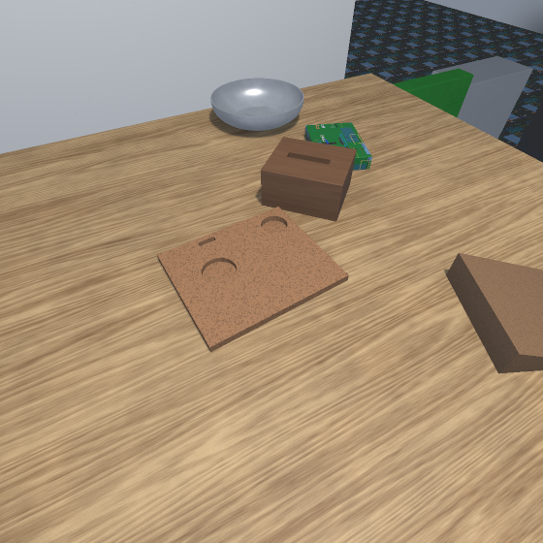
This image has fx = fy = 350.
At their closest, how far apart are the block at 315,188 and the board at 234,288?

approx. 0.6 cm

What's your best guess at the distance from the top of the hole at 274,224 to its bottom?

approx. 0.8 cm

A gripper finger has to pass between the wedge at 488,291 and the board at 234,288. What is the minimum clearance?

approx. 10.8 cm

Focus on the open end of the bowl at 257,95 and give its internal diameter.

approx. 15.3 cm

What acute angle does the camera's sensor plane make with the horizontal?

approx. 42 deg

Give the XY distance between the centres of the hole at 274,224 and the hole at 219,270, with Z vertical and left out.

approx. 9.5 cm

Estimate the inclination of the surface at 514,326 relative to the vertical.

approx. 72 deg

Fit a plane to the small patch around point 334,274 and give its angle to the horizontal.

approx. 1 deg

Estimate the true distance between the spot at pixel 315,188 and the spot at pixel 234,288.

approx. 15.7 cm

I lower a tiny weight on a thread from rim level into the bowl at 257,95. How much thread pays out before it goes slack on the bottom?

approx. 3.7 cm

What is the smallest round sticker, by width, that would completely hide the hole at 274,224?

approx. 3.2 cm

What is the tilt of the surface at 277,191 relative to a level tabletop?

approx. 90 deg

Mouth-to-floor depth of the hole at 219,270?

approx. 0.6 cm

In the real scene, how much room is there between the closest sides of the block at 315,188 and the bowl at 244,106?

approx. 8.7 cm

